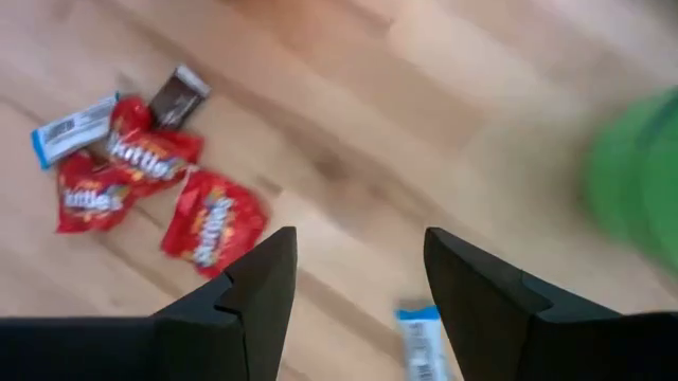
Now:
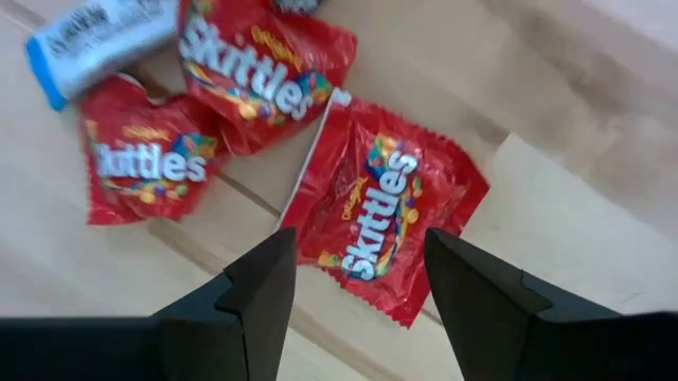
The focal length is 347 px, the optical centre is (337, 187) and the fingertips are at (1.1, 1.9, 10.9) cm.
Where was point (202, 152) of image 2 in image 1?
[121, 195]
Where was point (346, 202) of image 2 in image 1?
[195, 223]
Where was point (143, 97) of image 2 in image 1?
[90, 165]
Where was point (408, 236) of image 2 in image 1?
[228, 243]
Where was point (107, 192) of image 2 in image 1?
[67, 214]
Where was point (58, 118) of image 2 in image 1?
[45, 173]
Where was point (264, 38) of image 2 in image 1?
[146, 142]
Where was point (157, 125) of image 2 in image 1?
[96, 180]
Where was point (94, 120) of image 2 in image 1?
[64, 175]
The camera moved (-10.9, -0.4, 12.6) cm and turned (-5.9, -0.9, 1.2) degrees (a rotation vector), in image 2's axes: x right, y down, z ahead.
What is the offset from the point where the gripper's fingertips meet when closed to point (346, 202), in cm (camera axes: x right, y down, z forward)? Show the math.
Same point in image 1: (195, 223)
Lens distortion: small
Without the rotation = (195, 223) rotated by (5.9, 0.9, -1.2) degrees = (203, 190)
Parallax in x = 203 - 346 = -143 px
Pixels from centre = 203 - 337 = -134 px
Depth = (focal length × move right - pixels from centre × move ahead) / parallax = (347 × (-10.9) - (-134) × 12.6) / (-143) = (-3782.3 - (-1688.4)) / (-143) = -2093.9 / (-143) = 14.6 cm
Right of the camera = (x - centre x) × depth / focal length = (346 - 337) × 14.6 / 347 = 0.4 cm
Down from the camera = (y - centre y) × depth / focal length = (202 - 187) × 14.6 / 347 = 0.6 cm
From the fingertips = (right, down, depth) - fingertips = (0.4, 0.6, 14.6) - (1.1, 1.9, 10.9) = (-0.7, -1.3, 3.7) cm
Would closing now pinch that exact spot? no
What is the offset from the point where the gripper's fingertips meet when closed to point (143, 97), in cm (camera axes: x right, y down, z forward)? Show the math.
Same point in image 1: (90, 165)
Lens distortion: too large to triangulate
Estimated depth ≈ 14.0 cm
Right of the camera = (x - centre x) × depth / focal length = (143 - 337) × 14.0 / 347 = -7.8 cm
Down from the camera = (y - centre y) × depth / focal length = (97 - 187) × 14.0 / 347 = -3.6 cm
From the fingertips = (right, down, depth) - fingertips = (-7.8, -3.6, 14.0) - (1.1, 1.9, 10.9) = (-8.9, -5.5, 3.1) cm
Would closing now pinch that exact spot? no
